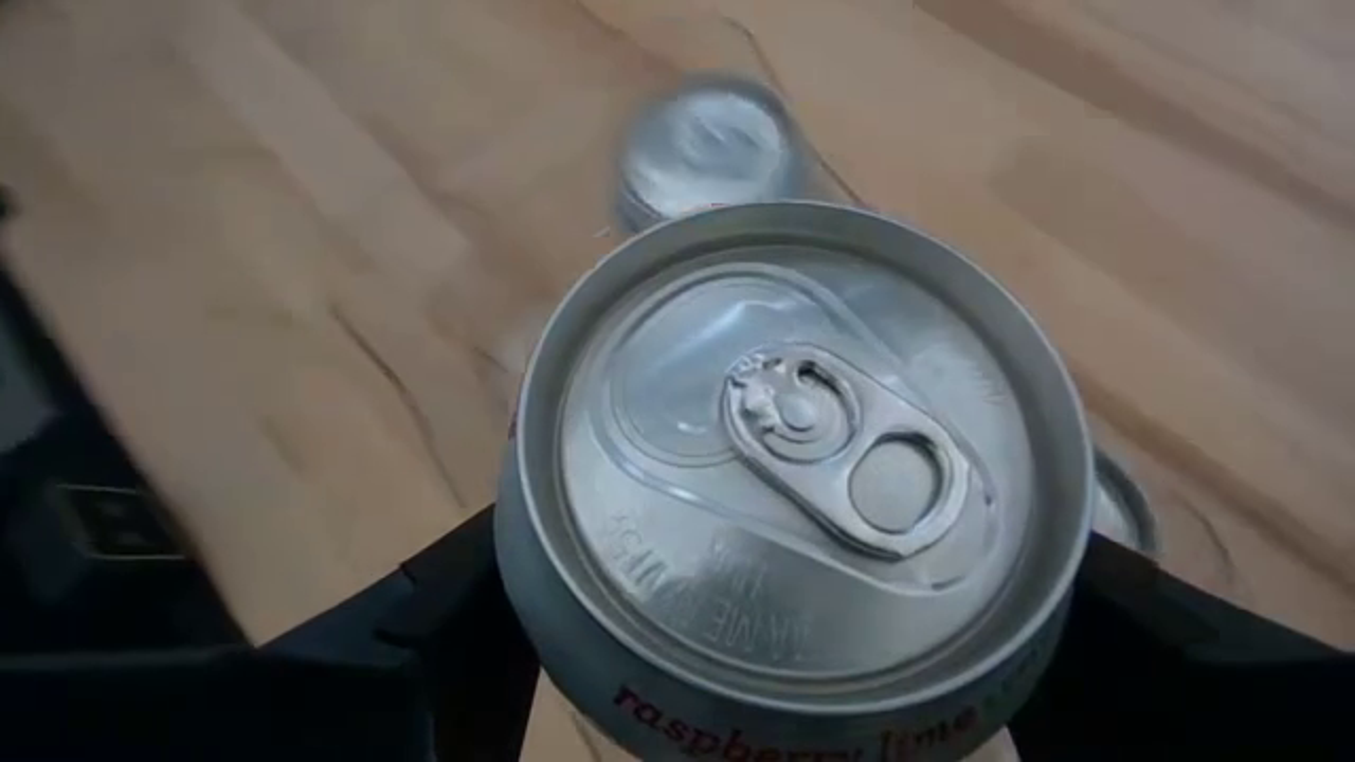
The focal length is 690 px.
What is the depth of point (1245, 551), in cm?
26.0
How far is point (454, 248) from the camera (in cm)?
35.7
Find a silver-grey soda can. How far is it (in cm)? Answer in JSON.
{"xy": [792, 528], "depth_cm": 6.6}
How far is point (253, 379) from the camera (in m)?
0.35
